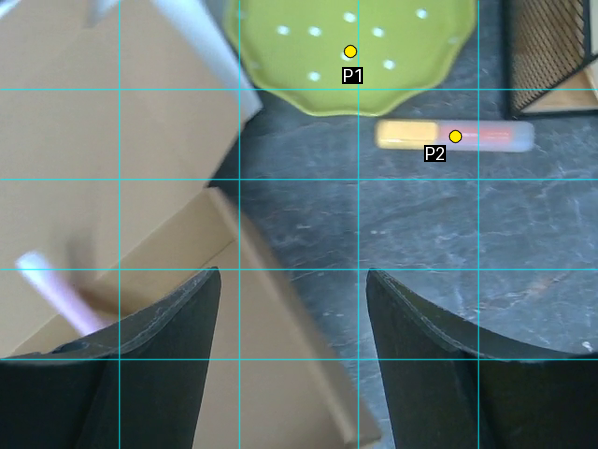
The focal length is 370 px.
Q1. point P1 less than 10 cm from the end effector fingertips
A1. no

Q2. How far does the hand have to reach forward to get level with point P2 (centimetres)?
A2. In the gripper's forward direction, the gap from the tips to point P2 measures 15.2 cm.

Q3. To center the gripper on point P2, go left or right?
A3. Relative to the end effector, point P2 falls on the right.

